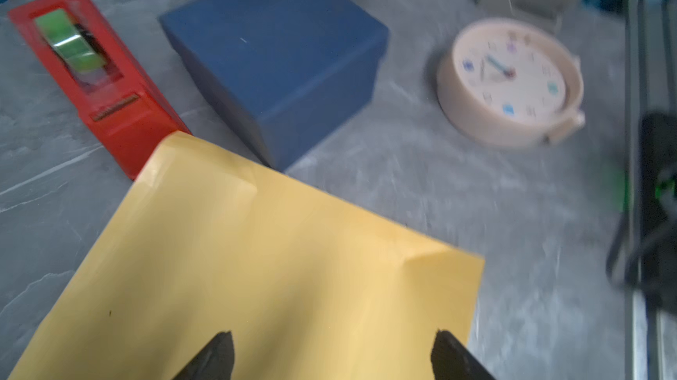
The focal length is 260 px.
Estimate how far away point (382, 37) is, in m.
0.207
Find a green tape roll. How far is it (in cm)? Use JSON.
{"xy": [59, 33], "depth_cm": 19.3}
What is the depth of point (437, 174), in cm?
24.6
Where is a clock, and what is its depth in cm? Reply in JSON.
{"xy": [510, 86], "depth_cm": 25.2}
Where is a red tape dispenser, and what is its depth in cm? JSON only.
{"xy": [122, 106], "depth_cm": 18.2}
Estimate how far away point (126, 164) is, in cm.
21.0
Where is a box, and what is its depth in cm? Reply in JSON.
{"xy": [281, 49], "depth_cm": 19.5}
